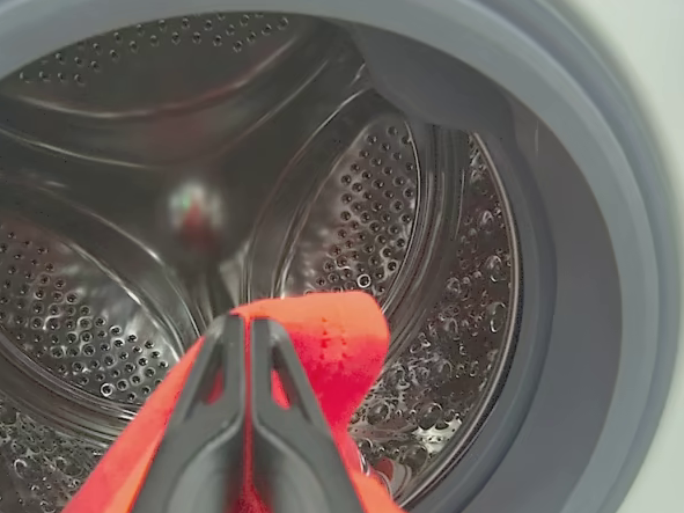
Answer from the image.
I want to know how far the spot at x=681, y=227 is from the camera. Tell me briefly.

In this image, the depth of the spot at x=681, y=227 is roughly 7.7 in.

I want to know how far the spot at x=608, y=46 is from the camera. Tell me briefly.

In this image, the depth of the spot at x=608, y=46 is roughly 6.5 in.

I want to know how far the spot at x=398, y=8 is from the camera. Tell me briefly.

In this image, the depth of the spot at x=398, y=8 is roughly 5.9 in.

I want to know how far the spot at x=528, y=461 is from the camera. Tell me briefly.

In this image, the depth of the spot at x=528, y=461 is roughly 9.2 in.

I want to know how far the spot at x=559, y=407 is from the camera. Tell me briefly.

In this image, the depth of the spot at x=559, y=407 is roughly 8.8 in.

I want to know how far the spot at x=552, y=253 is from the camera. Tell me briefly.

In this image, the depth of the spot at x=552, y=253 is roughly 8.6 in.

